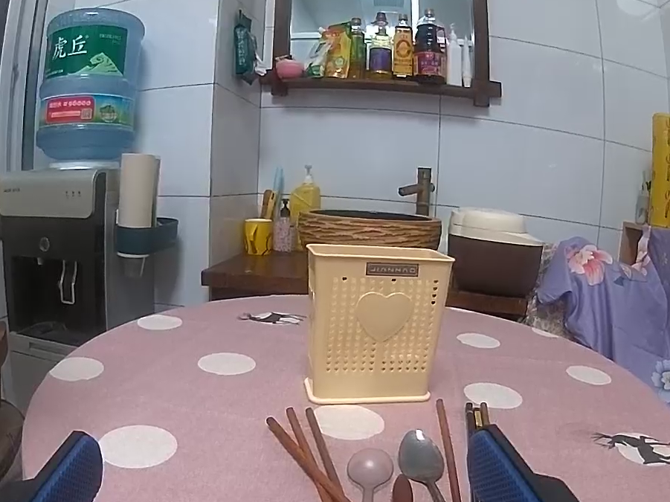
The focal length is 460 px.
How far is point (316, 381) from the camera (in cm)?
45.7
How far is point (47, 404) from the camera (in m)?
0.416
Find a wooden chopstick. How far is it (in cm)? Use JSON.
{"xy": [310, 469], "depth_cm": 33.8}
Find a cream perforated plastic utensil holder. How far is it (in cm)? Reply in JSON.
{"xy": [376, 297], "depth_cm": 43.1}
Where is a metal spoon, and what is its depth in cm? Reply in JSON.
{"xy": [422, 459], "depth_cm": 33.7}
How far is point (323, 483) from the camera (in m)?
0.320
